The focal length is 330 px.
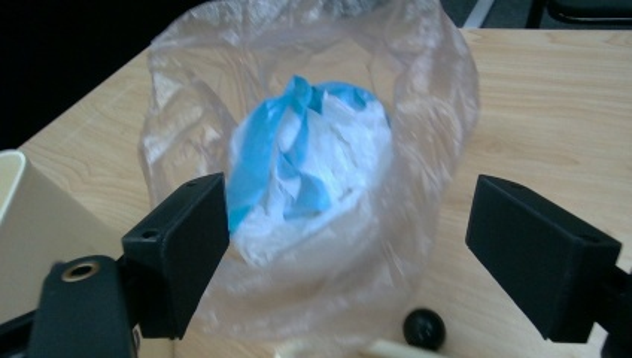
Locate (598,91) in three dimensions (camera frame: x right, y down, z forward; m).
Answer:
(0.253, -0.078, 0.287)

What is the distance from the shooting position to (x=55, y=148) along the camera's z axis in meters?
0.46

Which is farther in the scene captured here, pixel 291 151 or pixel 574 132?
pixel 574 132

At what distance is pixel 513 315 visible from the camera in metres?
0.20

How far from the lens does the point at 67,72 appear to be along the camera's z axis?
0.61m

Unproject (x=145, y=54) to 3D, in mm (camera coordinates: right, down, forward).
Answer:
(-315, -230, 597)

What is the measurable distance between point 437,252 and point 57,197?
0.780 ft

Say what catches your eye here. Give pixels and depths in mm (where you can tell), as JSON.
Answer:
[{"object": "small dark ball", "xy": [424, 327], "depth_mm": 187}, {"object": "bag", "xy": [313, 172]}]

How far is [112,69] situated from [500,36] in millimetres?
701

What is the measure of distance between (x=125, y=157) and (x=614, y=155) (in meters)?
0.49

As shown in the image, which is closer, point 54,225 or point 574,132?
point 54,225

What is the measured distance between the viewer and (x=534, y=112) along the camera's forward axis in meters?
0.29

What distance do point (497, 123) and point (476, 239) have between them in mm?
243

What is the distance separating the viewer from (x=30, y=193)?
15.6 cm

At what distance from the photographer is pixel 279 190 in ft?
0.62

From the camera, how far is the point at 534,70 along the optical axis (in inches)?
12.72

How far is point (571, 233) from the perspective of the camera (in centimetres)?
6.5

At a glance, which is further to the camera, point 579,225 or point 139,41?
point 139,41
